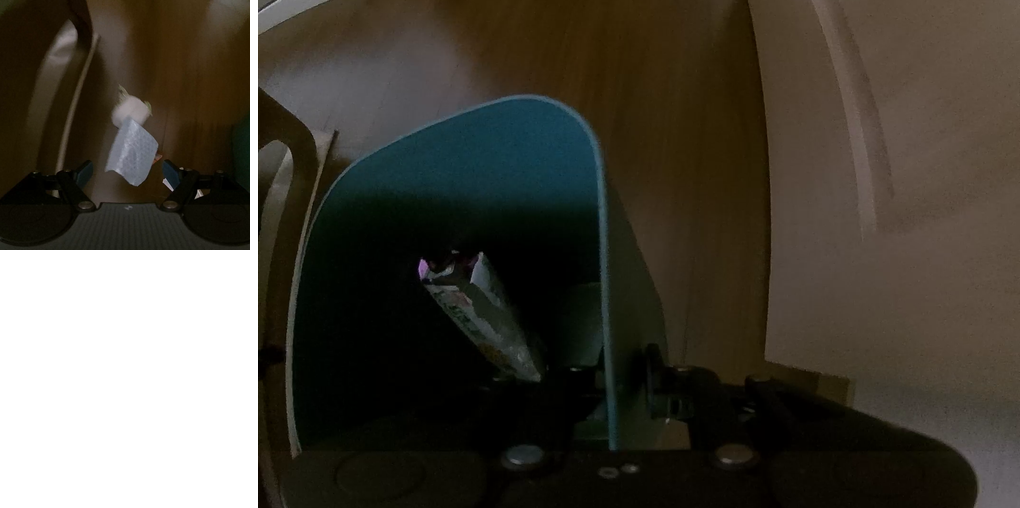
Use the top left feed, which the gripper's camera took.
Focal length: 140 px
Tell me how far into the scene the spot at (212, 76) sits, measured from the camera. 14.2 inches or so.
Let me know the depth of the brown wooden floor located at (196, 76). The depth is 14.2 inches.
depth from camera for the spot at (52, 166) I'd estimate 12.7 inches.
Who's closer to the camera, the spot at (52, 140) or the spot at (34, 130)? The nearer one is the spot at (34, 130).
